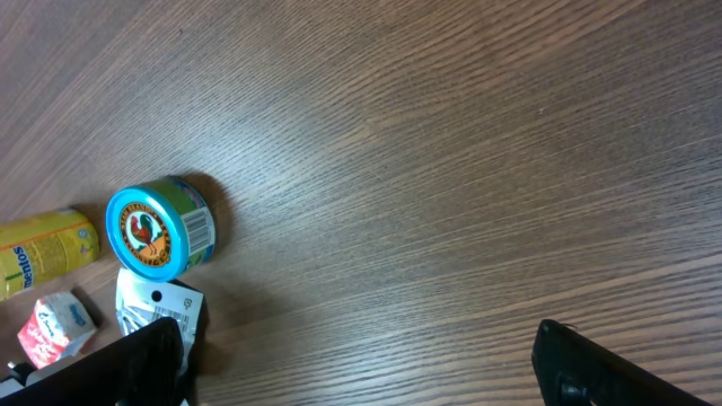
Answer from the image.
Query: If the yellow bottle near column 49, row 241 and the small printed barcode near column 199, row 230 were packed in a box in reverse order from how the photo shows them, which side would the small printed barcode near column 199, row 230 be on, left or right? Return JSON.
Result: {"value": "left"}
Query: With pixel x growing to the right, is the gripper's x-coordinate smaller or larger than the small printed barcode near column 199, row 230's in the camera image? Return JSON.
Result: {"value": "larger"}
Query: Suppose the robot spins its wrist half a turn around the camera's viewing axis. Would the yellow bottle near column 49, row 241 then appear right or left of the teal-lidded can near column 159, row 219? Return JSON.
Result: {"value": "right"}
